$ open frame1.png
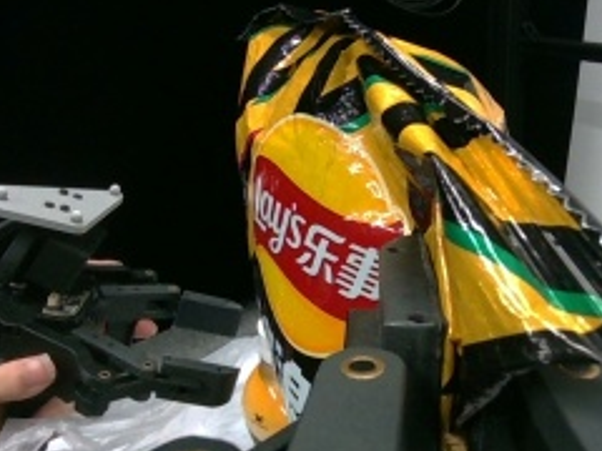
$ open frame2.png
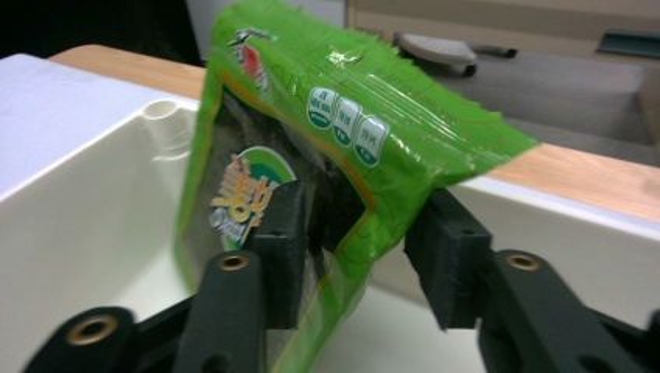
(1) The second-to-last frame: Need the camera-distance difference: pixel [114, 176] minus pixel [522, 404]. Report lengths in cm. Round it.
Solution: The gap is 112 cm.
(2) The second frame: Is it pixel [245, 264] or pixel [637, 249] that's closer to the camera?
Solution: pixel [245, 264]
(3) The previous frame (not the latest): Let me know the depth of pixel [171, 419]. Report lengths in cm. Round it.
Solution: 38 cm from the camera.
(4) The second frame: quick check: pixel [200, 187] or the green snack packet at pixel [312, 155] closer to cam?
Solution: The green snack packet at pixel [312, 155] is closer.
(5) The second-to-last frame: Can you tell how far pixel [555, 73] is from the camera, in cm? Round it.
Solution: 134 cm.
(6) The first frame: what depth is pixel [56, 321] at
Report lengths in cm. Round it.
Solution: Somewhere near 29 cm.
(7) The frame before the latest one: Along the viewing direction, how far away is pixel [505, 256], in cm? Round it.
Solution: Roughly 7 cm.
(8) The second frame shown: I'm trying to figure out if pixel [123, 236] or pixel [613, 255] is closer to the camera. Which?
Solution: Pixel [613, 255] is in front.
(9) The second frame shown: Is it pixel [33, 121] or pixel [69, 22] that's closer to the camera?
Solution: The nearer one is pixel [33, 121].
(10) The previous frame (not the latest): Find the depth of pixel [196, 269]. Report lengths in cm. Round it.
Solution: The camera is 134 cm from pixel [196, 269].
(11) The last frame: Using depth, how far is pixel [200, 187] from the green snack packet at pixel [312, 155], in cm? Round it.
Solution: It's about 8 cm.
